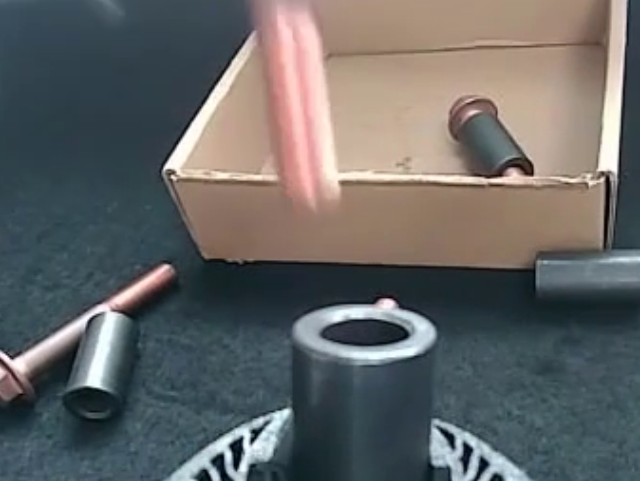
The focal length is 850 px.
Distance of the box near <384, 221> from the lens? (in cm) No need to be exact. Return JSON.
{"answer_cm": 29}
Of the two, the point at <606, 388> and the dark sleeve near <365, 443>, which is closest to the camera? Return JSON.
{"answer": "dark sleeve near <365, 443>"}
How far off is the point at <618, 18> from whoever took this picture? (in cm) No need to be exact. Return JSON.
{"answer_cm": 34}
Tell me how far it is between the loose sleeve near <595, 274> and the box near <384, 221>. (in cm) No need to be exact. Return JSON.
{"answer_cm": 7}
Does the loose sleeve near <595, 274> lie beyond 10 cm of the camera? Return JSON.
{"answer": true}
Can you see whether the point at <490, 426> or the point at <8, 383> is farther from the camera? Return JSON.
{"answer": "point at <8, 383>"}
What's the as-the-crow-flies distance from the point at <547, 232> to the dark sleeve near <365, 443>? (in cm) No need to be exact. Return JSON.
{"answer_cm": 18}
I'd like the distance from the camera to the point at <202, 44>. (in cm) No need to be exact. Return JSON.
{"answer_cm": 49}
